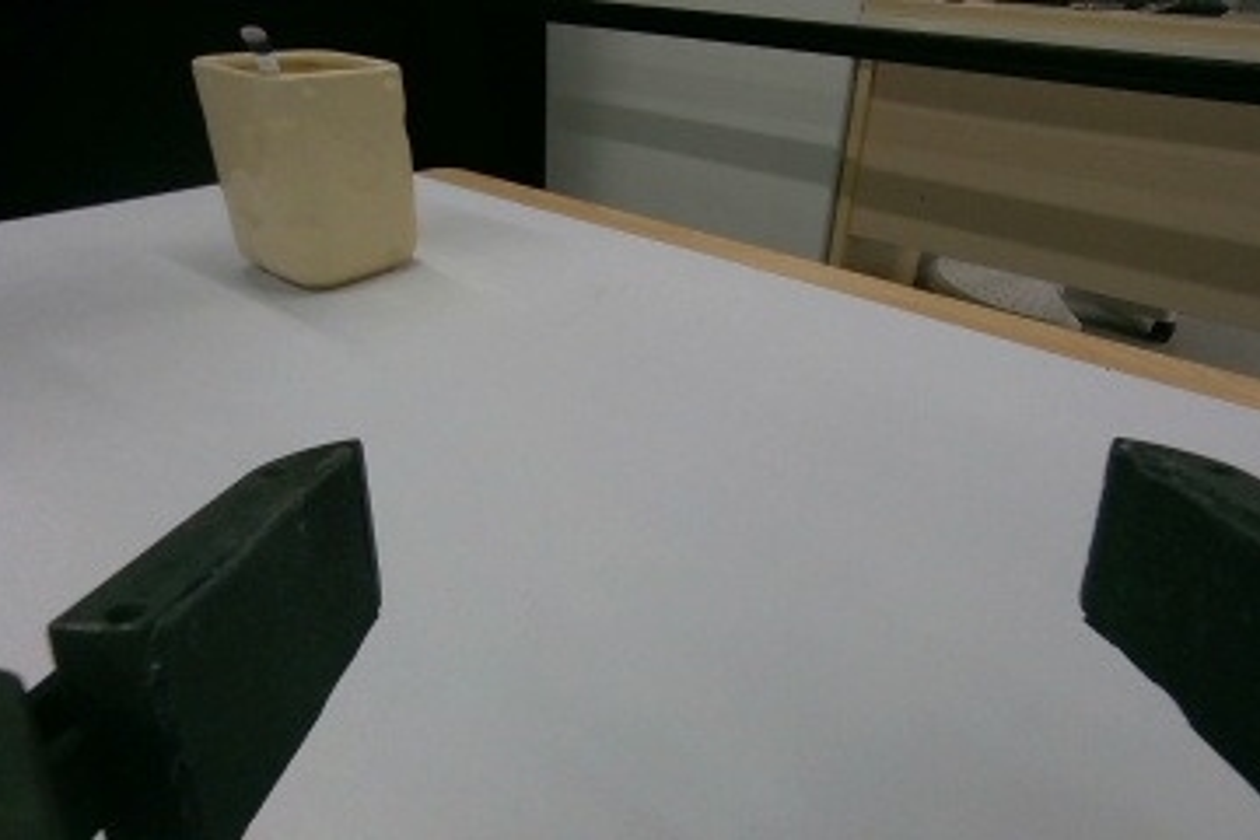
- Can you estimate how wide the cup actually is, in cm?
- About 9.9 cm across.
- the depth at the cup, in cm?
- Somewhere near 37.1 cm.
